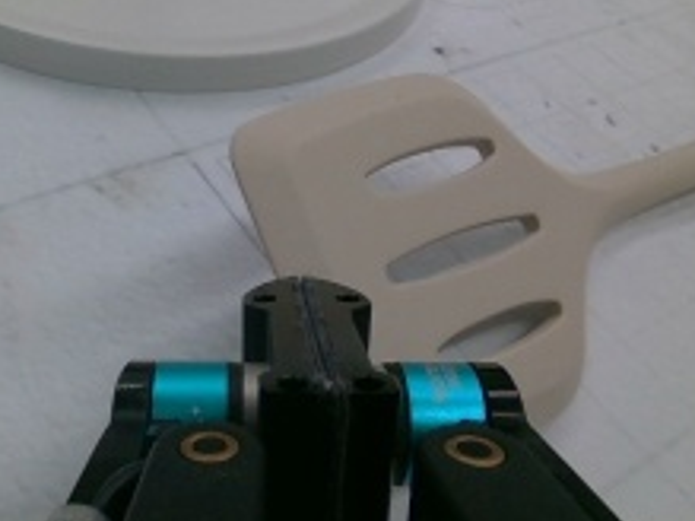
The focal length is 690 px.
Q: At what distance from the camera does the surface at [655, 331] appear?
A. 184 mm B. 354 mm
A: A
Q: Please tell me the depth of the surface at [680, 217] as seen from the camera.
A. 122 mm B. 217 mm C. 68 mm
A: B
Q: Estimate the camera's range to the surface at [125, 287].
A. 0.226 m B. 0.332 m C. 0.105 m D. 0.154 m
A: D
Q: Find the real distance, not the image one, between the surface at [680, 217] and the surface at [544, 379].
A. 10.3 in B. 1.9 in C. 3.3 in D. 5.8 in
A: C
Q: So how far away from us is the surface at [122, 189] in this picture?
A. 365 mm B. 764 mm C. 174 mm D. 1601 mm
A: C
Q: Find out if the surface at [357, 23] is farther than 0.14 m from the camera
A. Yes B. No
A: A
